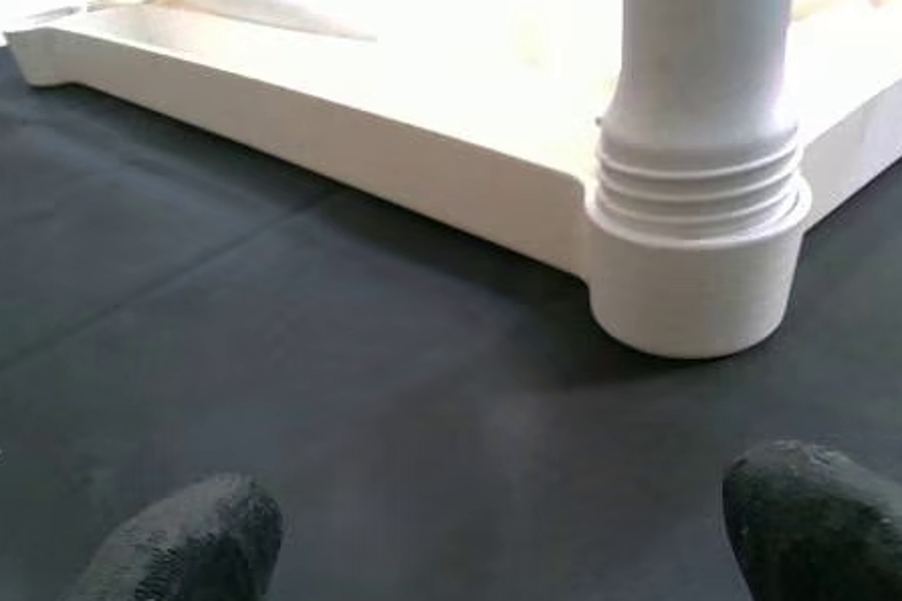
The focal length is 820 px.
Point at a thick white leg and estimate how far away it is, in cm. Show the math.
Location: (699, 198)
Endpoints: (600, 137), (796, 137)
Size in the image = 796 - 600 = 196 px
Actual size ≈ 3.9 cm
Distance = focal length × actual size / size in the image = 820 × 3.9 / 196 = 16.3 cm
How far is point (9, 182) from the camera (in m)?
0.351
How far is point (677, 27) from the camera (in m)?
0.152
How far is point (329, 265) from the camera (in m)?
0.256
